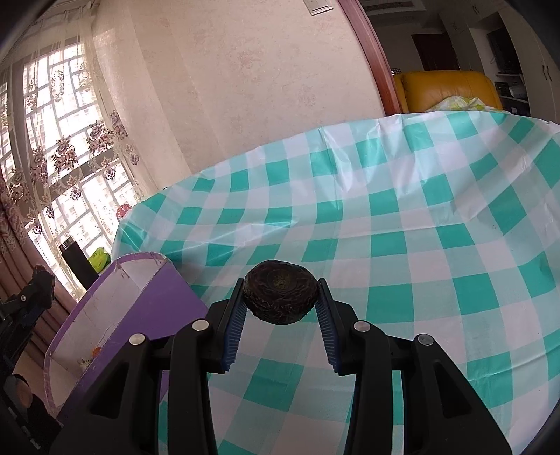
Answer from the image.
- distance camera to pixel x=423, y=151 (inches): 13.1
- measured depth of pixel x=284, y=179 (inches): 19.5
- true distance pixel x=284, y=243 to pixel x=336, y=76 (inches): 25.4
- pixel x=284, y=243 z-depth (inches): 16.5
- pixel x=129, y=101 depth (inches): 29.1
